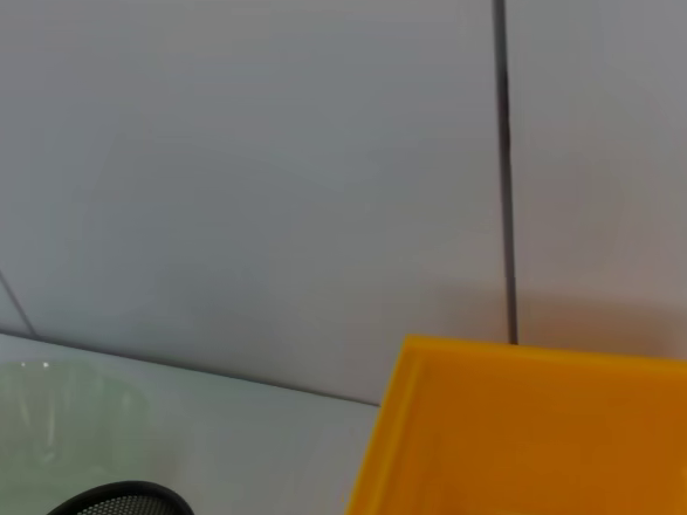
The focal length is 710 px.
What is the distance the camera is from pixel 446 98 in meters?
0.316

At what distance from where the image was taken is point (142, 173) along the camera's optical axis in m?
0.411

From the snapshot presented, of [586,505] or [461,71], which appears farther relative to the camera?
[586,505]

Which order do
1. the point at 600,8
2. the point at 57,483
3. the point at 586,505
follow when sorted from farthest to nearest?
the point at 57,483, the point at 586,505, the point at 600,8

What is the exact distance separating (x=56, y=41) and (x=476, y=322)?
26.9 cm

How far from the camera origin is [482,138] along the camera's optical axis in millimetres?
323

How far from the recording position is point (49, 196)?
459 millimetres

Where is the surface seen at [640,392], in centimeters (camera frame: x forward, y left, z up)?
(33.0, -13.8, -6.3)

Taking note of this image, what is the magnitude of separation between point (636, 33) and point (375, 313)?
0.690ft

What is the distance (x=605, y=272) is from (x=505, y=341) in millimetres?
72

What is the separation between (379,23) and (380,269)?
14.0 cm

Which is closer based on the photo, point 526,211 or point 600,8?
point 600,8

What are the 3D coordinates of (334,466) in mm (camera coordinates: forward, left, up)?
(437, 6, -129)

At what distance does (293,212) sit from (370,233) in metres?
0.045

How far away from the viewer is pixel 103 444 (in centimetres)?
47.2

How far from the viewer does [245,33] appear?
1.081 ft

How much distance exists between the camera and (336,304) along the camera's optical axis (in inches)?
16.81

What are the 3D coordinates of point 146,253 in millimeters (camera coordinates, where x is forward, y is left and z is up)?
(457, 126, 3)

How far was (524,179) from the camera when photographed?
1.092ft

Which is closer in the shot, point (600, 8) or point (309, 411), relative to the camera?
point (600, 8)

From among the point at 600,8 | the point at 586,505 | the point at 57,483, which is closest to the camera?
the point at 600,8

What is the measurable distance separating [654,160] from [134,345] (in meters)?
0.387

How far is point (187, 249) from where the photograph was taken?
1.443 feet
